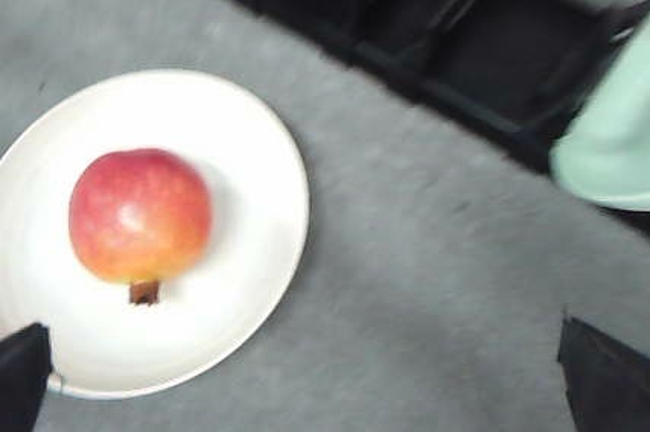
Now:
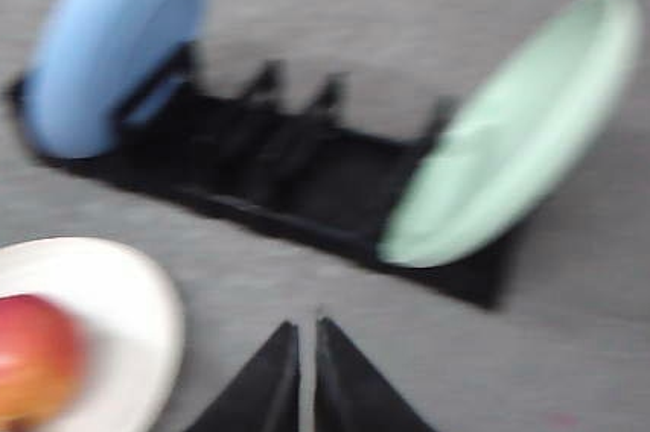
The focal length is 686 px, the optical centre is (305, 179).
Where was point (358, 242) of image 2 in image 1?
[525, 139]
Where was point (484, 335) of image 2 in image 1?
[647, 272]
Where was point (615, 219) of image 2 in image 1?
out of view
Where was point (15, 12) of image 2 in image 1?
out of view
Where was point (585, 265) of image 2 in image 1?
out of view
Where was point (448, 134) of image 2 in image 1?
out of view
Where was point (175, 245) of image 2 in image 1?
[308, 96]
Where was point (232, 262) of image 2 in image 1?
[369, 128]
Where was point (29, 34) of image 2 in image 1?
out of view
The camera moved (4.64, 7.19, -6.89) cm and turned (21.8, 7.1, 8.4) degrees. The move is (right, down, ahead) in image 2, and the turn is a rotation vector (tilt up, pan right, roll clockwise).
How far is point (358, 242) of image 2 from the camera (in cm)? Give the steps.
In image 1: (525, 139)
Lens distortion: small
Corrected for the turn = (525, 139) rotated by (-21.8, -7.1, -8.4) degrees = (452, 378)
Disparity in y = 378 - 242 = 136 px
Pixels from centre = 378 - 179 = 199 px
Depth = (focal length · move down - pixels from centre · move ahead) / disparity = (686 · 7.19 - 199 · (-6.89)) / 136 = (4932.34 - (-1371.11)) / 136 = 6303.45 / 136 = 46.3 cm
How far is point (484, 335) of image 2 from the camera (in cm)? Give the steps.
In image 1: (647, 272)
Lens distortion: small
Corrected for the turn = (647, 272) rotated by (-21.8, -7.1, -8.4) degrees = (609, 500)
Disparity in y = 500 - 335 = 165 px
Pixels from centre = 500 - 179 = 321 px
Depth = (focal length · move down - pixels from centre · move ahead) / disparity = (686 · 7.19 - 321 · (-6.89)) / 165 = (4932.34 - (-2211.69)) / 165 = 7144.03 / 165 = 43.3 cm
